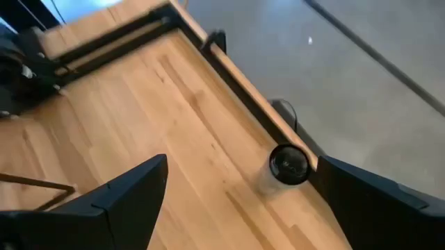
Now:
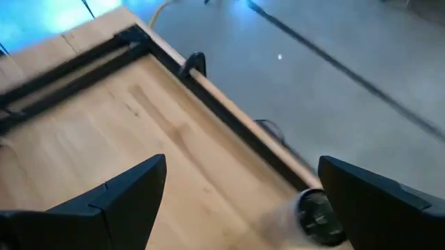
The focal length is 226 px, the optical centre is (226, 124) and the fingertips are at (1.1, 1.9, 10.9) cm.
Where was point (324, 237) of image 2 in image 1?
[289, 178]
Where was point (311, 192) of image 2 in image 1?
[286, 146]
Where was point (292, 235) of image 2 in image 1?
[270, 183]
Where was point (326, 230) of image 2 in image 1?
[293, 174]
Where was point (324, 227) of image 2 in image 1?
[291, 172]
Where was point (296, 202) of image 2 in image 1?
[270, 153]
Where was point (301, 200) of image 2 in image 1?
[273, 151]
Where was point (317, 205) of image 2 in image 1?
[287, 156]
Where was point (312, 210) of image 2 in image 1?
[282, 159]
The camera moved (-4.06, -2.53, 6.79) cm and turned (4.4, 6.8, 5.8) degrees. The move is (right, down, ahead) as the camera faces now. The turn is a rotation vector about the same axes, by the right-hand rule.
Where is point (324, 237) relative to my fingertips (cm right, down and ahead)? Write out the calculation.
Same point in image 1: (289, 178)
Lens distortion: small
Without the rotation = (289, 178) rotated by (-4.4, -6.8, -5.8) degrees = (268, 190)
Disparity in x = 268 − 324 = -56 px
Pixels from centre = 268 − 226 = 42 px
Depth = (focal length × move right − pixels from centre × move ahead) ÷ disparity = (226 × (-4.06) − 42 × 6.79) ÷ (-56) = (-917.56 − 285.18) ÷ (-56) = -1202.74 ÷ (-56) = 21.5 cm
Right of the camera = (x − centre x) × depth ÷ focal length = (324 − 226) × 21.5 ÷ 226 = 9.3 cm
Down from the camera = (y − centre y) × depth ÷ focal length = (237 − 124) × 21.5 ÷ 226 = 10.8 cm
Offset = (right, down, depth) − fingertips = (9.3, 10.8, 21.5) − (1.1, 1.9, 10.9) = (8.2, 8.9, 10.6) cm
Between the fingers? no
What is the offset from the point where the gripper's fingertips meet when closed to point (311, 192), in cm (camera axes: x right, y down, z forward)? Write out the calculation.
Same point in image 1: (286, 146)
Lens distortion: small
Without the rotation = (286, 146) rotated by (-4.4, -6.8, -5.8) degrees = (261, 158)
Disparity in x = 261 − 311 = -50 px
Pixels from centre = 261 − 226 = 35 px
Depth = (focal length × move right − pixels from centre × move ahead) ÷ disparity = (226 × (-4.06) − 35 × 6.79) ÷ (-50) = (-917.56 − 237.65) ÷ (-50) = -1155.21 ÷ (-50) = 23.1 cm
Right of the camera = (x − centre x) × depth ÷ focal length = (311 − 226) × 23.1 ÷ 226 = 8.7 cm
Down from the camera = (y − centre y) × depth ÷ focal length = (192 − 124) × 23.1 ÷ 226 = 7.0 cm
Offset = (right, down, depth) − fingertips = (8.7, 7.0, 23.1) − (1.1, 1.9, 10.9) = (7.6, 5.1, 12.2) cm
Between the fingers? no
